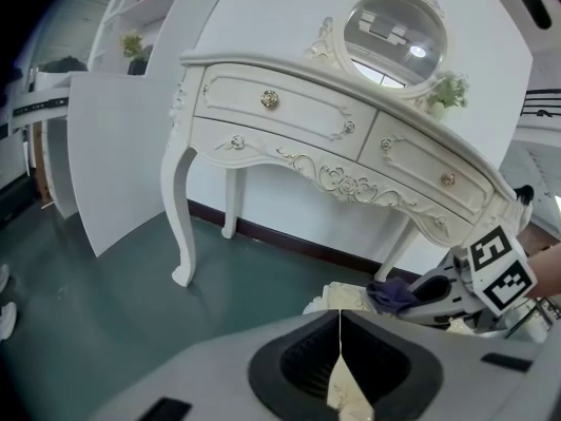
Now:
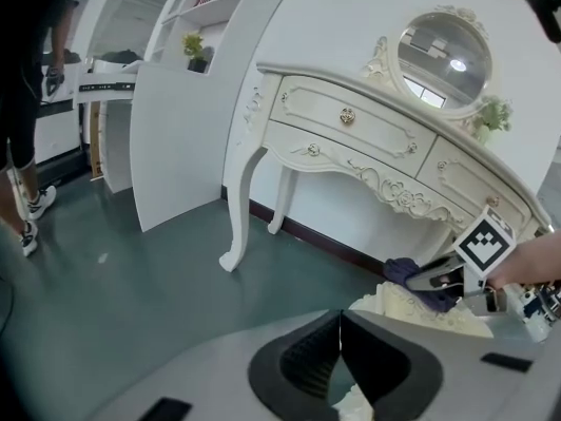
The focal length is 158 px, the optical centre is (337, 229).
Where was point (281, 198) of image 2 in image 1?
[230, 200]
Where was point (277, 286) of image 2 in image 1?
[237, 294]
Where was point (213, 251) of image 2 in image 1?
[165, 267]
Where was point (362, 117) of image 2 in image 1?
[289, 99]
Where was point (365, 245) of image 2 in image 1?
[327, 238]
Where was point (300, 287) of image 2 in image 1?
[261, 292]
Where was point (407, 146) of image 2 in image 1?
[343, 125]
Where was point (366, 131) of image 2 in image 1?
[295, 114]
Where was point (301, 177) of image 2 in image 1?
[248, 175]
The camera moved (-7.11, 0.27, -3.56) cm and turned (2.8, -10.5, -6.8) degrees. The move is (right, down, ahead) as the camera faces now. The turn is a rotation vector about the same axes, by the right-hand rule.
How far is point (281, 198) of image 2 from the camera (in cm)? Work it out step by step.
Match in image 1: (230, 200)
Lens distortion: too large to triangulate
Estimated depth ~ 80.5 cm
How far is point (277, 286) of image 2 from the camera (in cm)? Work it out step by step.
Match in image 1: (237, 294)
Lens distortion: too large to triangulate
Estimated depth ~ 67.2 cm
